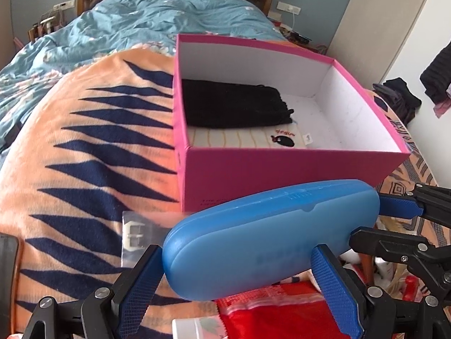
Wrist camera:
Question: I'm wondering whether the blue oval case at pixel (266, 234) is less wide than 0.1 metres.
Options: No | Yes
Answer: Yes

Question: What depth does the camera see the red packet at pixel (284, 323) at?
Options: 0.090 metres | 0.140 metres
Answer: 0.140 metres

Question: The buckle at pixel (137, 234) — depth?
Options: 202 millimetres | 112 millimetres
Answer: 202 millimetres

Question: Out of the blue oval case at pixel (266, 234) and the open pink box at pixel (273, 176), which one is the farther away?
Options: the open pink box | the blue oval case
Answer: the open pink box

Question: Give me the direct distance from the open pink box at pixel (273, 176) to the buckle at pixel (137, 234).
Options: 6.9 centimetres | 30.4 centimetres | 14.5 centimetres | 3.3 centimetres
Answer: 14.5 centimetres

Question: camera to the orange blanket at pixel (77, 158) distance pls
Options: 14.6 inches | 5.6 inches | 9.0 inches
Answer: 9.0 inches

